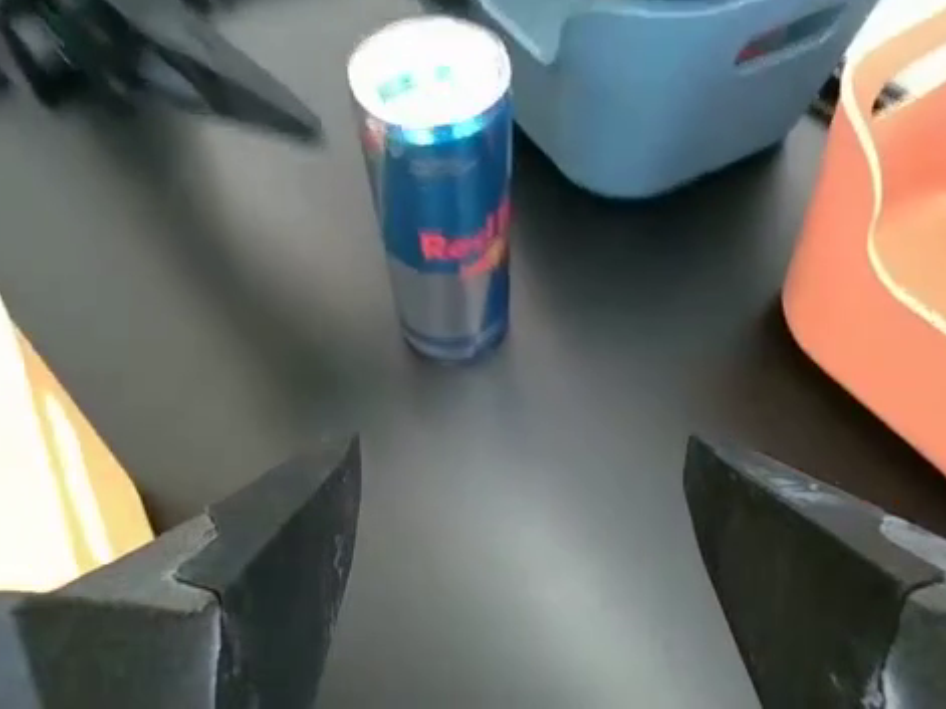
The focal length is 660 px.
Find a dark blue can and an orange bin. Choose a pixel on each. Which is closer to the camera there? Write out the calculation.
Dark blue can: at (430, 75), depth: about 20.5 cm
Orange bin: at (942, 258), depth: about 31.8 cm
Compare the depths: 20.5 < 31.8
Closer to the camera: dark blue can
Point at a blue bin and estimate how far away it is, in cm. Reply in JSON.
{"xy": [665, 83], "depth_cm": 28.0}
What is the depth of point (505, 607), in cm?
24.7
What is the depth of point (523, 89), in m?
0.346
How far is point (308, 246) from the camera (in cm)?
35.3
